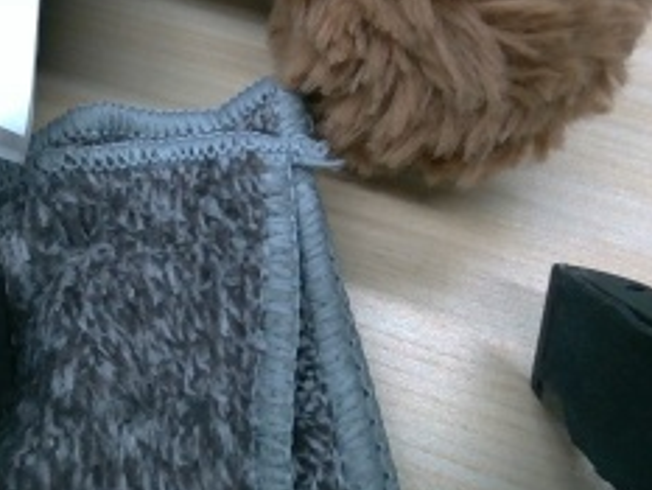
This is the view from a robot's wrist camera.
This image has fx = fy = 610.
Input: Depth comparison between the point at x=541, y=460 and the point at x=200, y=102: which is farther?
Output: The point at x=200, y=102.
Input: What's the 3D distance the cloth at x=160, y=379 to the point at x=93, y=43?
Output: 9.0 cm.
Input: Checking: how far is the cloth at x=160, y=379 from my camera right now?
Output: 8.4 cm.
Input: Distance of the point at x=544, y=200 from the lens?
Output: 12.7 cm.
